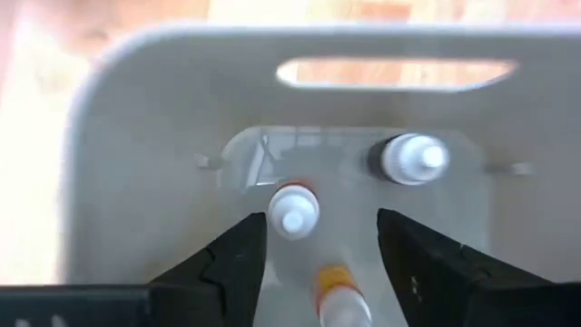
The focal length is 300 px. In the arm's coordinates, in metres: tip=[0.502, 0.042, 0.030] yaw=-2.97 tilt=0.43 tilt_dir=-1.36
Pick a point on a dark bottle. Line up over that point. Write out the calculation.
Dark bottle: at (409, 159)
Going straight down, the gripper lands at: (316, 212)
Gap right in the image ≈ 0.036 m
Gap up in the image ≈ 0.022 m
Image right, in the arm's axes = (cos(yaw), sin(yaw)) = (cos(-2.97), sin(-2.97)) = (-0.985, -0.171)
Image up, in the arm's axes = (-sin(yaw), cos(yaw)) = (0.171, -0.985)
Move = gap right * image right + gap up * image up = 0.036 * (-0.985, -0.171) + 0.022 * (0.171, -0.985) = (-0.032, -0.028) m
Target = tip + move = (0.502, 0.042) + (-0.032, -0.028) = (0.470, 0.014) m
Distance to move = sqrt((-0.032)^2 + (-0.028)^2) = 0.043 m
Lined up already (within 0.02 m)? 0.043 >= 0.02, so no
